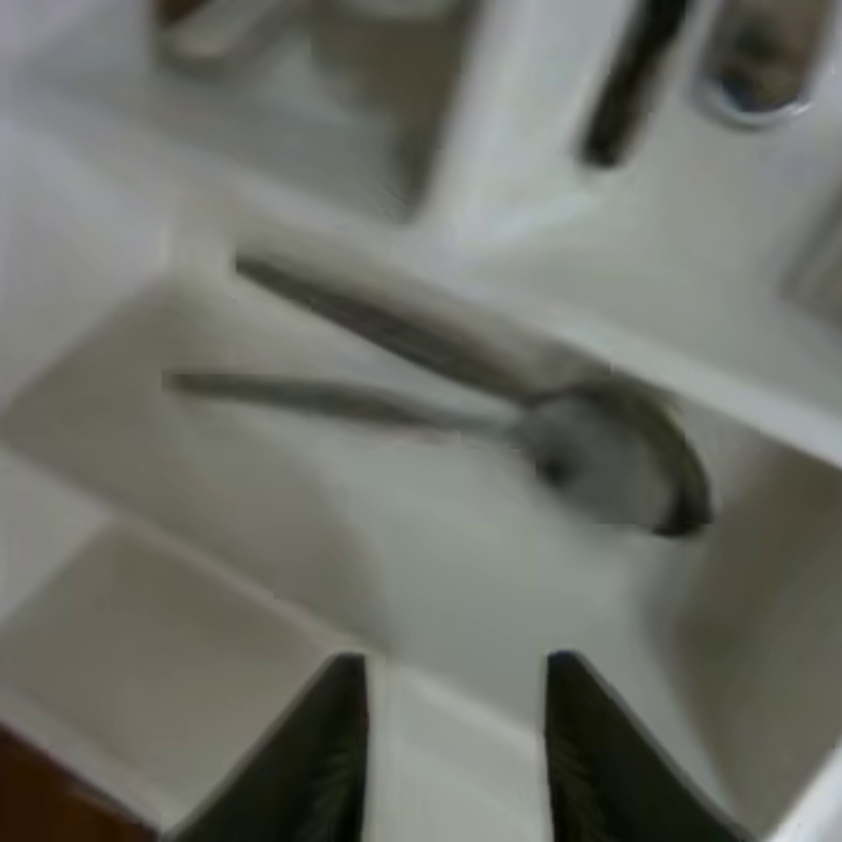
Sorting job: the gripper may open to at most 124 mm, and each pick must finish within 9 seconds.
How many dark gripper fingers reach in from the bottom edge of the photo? Two
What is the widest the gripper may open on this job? 124 mm
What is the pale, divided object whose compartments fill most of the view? A cutlery tray
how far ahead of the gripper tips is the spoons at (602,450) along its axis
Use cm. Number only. 8.0
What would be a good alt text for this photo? A blurry view from a gripper looking down at metal utensils in a pale, divided tray.
